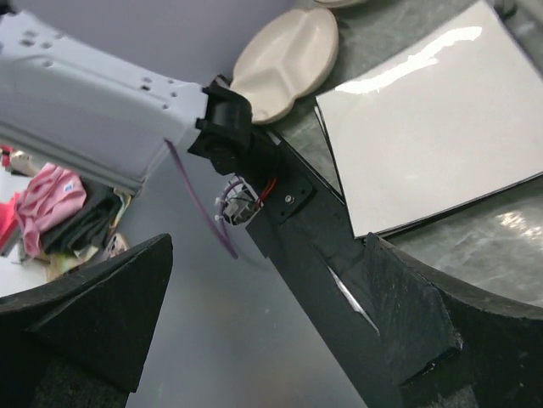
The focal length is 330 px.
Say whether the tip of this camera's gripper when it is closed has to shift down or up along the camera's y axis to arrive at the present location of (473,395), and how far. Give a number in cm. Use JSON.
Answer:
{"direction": "down", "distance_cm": 2.2}

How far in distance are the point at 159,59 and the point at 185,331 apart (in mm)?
485

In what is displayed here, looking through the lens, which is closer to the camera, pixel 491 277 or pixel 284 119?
pixel 491 277

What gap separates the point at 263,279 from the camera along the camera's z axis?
44.0 cm

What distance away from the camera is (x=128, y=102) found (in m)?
0.335

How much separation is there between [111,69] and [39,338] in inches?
12.89

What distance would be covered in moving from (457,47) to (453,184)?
0.161m

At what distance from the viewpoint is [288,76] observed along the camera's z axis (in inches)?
20.01

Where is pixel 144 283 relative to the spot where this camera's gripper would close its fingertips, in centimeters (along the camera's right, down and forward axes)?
(-4.3, 1.1, -3.0)

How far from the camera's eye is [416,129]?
358mm

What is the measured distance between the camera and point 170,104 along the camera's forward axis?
35.4cm

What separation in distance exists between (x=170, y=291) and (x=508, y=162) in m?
0.491

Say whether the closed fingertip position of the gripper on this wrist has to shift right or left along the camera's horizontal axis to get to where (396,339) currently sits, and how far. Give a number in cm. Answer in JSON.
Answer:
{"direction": "right", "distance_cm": 4.3}

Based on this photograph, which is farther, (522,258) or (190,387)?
(190,387)

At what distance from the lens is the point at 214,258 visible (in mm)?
510

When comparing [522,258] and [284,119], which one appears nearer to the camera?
[522,258]

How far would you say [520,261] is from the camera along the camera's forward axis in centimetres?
28.6

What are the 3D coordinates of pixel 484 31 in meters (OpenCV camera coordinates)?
(0.216, -0.179, 0.345)

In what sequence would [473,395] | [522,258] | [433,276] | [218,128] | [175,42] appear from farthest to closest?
1. [175,42]
2. [218,128]
3. [522,258]
4. [433,276]
5. [473,395]

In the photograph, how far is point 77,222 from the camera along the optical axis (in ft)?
2.350

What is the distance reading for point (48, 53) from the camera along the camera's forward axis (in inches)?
11.66

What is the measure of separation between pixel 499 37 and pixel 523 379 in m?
0.386

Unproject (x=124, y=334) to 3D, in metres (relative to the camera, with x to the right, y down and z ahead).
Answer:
(-0.049, 0.041, 0.104)

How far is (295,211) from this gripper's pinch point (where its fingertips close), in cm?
29.6

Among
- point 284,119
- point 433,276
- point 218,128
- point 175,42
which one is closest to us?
point 433,276

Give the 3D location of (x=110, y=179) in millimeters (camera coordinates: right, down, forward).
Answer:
(-340, -46, 673)

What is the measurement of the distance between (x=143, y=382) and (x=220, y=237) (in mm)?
255
